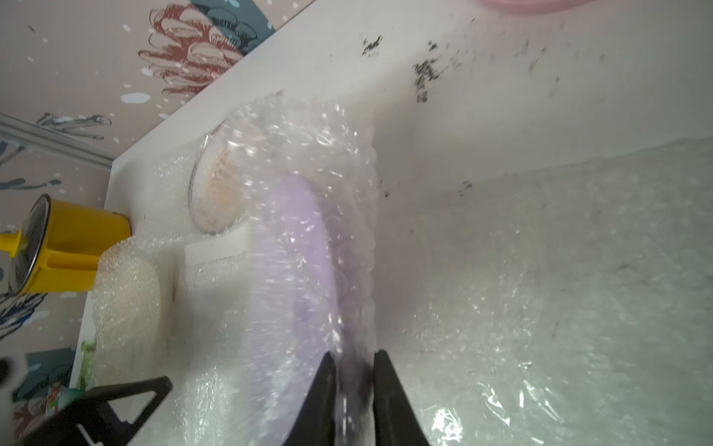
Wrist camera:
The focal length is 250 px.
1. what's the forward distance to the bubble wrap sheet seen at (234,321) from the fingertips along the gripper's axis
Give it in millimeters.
Looks like 175 mm.
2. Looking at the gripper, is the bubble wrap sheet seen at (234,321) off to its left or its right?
Hmm, left.
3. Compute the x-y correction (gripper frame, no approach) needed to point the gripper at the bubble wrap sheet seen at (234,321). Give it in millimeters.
The gripper should go 160 mm to the left and 169 mm down.
